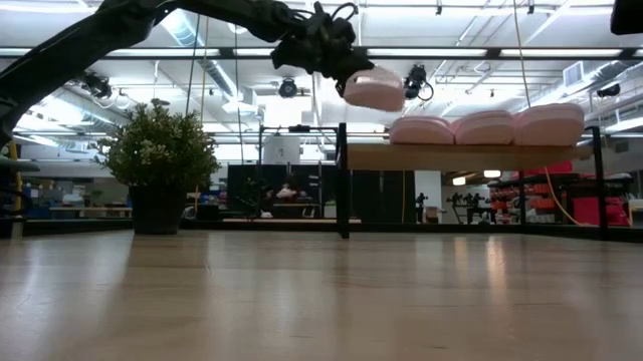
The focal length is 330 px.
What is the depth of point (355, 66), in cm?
58.4
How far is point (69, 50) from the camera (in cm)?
43.7
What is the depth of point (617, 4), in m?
0.27
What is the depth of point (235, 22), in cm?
61.3
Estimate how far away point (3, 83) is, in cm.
39.7
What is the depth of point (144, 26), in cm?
49.2
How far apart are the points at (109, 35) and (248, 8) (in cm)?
24.0
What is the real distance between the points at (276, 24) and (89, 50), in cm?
30.8
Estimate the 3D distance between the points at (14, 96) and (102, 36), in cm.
13.5
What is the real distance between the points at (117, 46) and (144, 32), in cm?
4.6
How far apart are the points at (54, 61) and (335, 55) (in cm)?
41.1
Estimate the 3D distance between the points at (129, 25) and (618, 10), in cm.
56.2
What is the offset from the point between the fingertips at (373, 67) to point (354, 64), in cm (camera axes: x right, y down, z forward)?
-3.4, -0.6, 0.2
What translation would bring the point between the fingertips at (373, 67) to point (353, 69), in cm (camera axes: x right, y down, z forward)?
-3.5, 0.1, 0.7
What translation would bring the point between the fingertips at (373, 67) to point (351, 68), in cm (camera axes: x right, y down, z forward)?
-3.9, 0.0, 0.6
